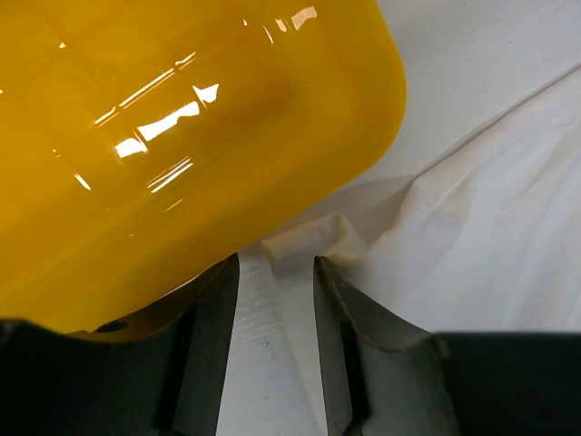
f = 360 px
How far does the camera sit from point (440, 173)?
Around 6.1 inches.

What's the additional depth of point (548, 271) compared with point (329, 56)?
by 2.0 inches

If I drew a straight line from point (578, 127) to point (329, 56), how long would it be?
roughly 4.5 inches

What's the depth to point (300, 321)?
Looks like 7.0 inches.

